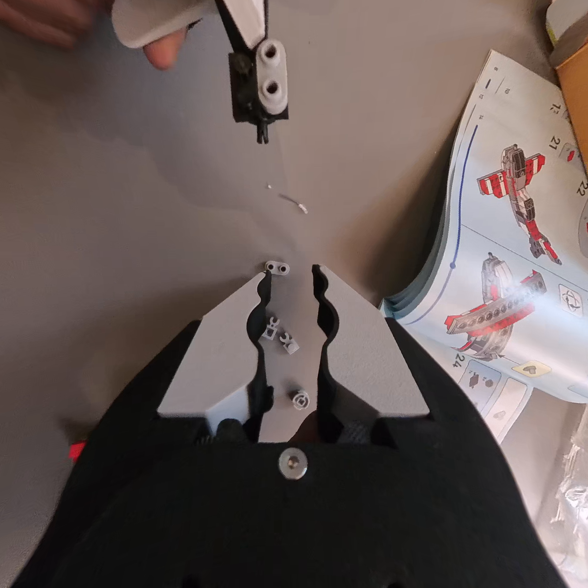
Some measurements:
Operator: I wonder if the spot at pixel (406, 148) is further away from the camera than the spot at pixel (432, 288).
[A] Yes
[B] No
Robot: A
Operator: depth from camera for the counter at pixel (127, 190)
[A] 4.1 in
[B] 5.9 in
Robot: B
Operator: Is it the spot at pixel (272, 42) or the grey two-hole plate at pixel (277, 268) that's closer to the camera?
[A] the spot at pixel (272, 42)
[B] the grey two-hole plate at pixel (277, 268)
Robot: A
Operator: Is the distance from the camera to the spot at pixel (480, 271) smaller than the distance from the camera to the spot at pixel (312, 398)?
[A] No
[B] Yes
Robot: B
